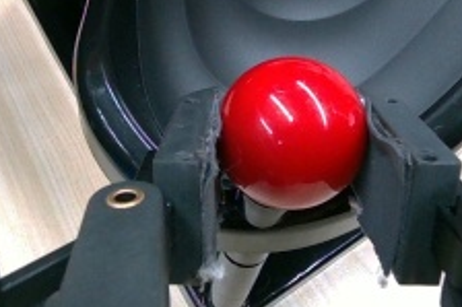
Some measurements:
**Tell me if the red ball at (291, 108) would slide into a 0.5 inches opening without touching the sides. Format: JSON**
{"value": false}

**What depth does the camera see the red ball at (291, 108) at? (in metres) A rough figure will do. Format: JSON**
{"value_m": 0.08}

